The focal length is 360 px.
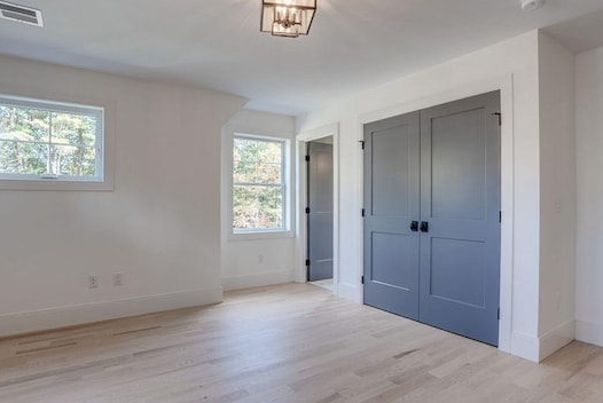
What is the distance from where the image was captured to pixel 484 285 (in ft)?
9.58

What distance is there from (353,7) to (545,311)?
2.58 m

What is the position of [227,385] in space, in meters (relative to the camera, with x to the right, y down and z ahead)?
(-0.47, 1.17, 2.22)

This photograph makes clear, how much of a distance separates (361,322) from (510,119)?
85.8 inches

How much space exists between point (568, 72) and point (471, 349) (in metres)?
2.38

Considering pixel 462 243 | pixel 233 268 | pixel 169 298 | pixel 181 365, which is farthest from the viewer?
pixel 233 268

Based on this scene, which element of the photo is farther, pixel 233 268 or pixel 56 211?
pixel 233 268

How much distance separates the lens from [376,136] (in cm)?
392

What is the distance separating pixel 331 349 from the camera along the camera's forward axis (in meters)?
2.75

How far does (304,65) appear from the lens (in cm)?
334

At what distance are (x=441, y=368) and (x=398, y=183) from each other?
1838 mm

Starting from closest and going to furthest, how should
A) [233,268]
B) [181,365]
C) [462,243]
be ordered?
[181,365] → [462,243] → [233,268]

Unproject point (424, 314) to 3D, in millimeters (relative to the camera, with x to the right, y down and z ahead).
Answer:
(1185, 1088, 3364)

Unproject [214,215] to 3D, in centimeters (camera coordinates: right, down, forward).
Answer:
(-102, 17, 420)

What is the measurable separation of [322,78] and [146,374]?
9.93 ft

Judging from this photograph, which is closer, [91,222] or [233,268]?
[91,222]

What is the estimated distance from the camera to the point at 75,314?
133 inches

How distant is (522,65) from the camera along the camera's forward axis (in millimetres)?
2703

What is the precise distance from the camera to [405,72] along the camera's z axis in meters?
3.49

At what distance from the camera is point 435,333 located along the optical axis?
10.2 feet

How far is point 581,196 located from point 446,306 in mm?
1437

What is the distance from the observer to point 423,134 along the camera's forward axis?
3.41m
